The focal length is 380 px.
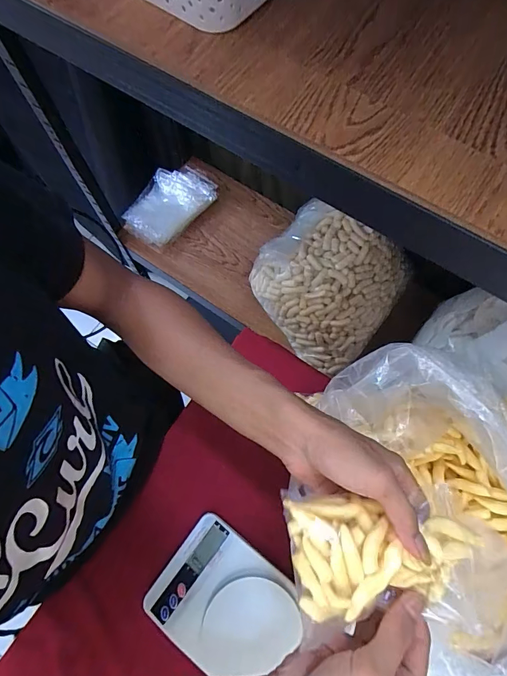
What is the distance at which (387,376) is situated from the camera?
353mm

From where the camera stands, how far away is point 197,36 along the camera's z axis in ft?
1.181

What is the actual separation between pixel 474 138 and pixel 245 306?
1.808 ft

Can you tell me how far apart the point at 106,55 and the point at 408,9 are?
30.3 centimetres

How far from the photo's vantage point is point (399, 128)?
0.314 m

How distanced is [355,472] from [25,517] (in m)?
0.229

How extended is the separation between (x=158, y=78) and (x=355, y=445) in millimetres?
365

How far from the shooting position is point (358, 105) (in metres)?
0.324

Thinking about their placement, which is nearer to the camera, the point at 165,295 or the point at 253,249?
the point at 165,295

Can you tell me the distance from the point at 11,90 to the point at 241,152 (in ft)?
1.348

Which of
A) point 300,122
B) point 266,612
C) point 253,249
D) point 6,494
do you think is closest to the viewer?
point 6,494

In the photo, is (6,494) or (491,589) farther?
(491,589)

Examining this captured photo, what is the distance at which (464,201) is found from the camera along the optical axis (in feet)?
0.946

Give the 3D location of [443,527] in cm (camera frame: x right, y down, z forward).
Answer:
(14.2, 14.1, 28.3)

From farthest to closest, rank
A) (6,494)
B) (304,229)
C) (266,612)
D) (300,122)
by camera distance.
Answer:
(304,229) → (266,612) → (300,122) → (6,494)

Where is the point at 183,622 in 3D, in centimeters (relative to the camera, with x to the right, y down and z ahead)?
(-8.0, 32.6, 43.4)

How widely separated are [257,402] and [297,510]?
0.086m

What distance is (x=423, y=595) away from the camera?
26.5 centimetres

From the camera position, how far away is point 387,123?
316 mm

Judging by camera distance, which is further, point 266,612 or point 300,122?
point 266,612

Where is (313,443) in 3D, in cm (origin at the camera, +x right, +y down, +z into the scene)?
(4.4, 7.8, 28.1)

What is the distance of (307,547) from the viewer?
262mm

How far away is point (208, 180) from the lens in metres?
0.885
